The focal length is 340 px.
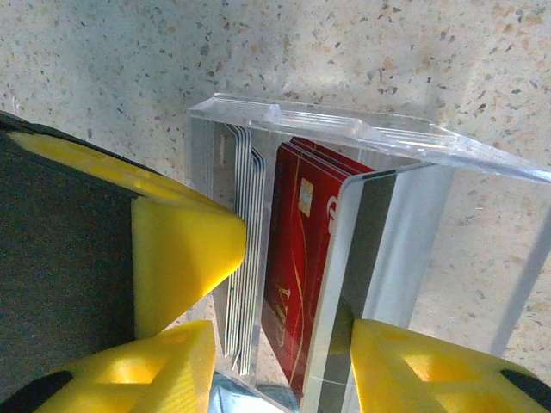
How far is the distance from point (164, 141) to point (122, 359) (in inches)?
4.79

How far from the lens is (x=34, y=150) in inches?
2.80

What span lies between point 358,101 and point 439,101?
2.9 centimetres

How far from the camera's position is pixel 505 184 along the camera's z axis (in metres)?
0.122

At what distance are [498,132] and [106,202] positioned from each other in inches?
5.01

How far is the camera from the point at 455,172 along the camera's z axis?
127 millimetres

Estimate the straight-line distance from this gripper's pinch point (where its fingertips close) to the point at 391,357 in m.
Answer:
0.034

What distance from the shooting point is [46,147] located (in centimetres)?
7.9

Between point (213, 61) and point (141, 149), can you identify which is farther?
point (141, 149)

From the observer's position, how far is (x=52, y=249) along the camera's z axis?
6.8 cm

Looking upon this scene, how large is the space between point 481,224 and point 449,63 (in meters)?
0.062

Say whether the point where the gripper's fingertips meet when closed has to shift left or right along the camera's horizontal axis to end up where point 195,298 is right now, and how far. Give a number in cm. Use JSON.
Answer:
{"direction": "left", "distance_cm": 2.3}

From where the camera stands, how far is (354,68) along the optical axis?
0.128 meters

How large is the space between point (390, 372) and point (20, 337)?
76 mm

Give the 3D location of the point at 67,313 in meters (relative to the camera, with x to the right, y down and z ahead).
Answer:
(-0.045, 0.022, 0.072)

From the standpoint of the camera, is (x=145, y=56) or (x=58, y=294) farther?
(x=145, y=56)

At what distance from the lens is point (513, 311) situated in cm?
13.6

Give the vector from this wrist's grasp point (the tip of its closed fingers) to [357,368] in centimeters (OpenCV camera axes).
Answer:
(2.0, 0.7, -0.6)

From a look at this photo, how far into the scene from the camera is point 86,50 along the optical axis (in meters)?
0.168

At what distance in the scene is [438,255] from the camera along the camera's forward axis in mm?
139

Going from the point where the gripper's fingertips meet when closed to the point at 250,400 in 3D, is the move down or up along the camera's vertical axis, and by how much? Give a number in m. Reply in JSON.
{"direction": "down", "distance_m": 0.078}

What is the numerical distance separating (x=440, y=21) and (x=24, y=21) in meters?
0.201

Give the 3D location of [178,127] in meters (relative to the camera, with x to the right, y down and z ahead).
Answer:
(-0.048, -0.040, 0.164)

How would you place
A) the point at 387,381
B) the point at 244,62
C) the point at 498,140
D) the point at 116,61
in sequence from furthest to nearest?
the point at 116,61 > the point at 244,62 > the point at 498,140 > the point at 387,381

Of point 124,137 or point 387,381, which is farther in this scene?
point 124,137

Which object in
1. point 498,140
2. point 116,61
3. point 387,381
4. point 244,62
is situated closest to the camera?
point 387,381

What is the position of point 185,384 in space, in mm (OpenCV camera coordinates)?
(-19, 35, 68)
